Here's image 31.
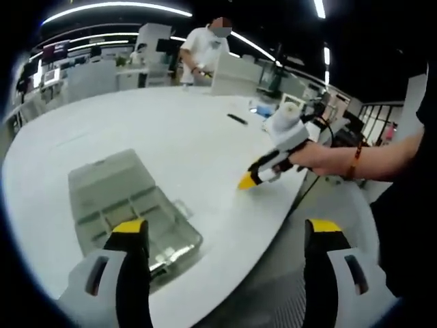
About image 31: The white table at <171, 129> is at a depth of 463 millimetres.
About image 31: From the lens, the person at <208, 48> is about 1161 millimetres away.
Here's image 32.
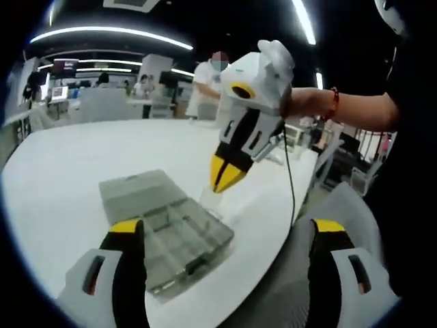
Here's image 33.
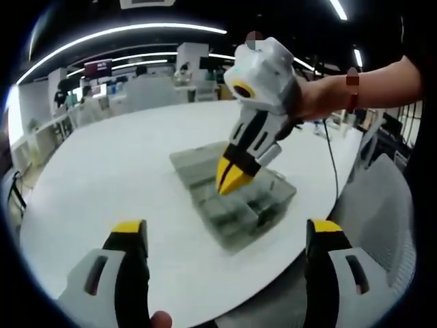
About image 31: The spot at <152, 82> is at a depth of 2362 millimetres.
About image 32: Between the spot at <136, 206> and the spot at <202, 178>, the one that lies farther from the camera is the spot at <202, 178>.
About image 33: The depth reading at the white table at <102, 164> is 339 millimetres.
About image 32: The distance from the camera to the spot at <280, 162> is 733 millimetres.
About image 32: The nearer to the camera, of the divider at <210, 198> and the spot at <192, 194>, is the divider at <210, 198>.
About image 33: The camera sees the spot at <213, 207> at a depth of 209 millimetres.
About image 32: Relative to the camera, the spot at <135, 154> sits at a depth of 460 millimetres.
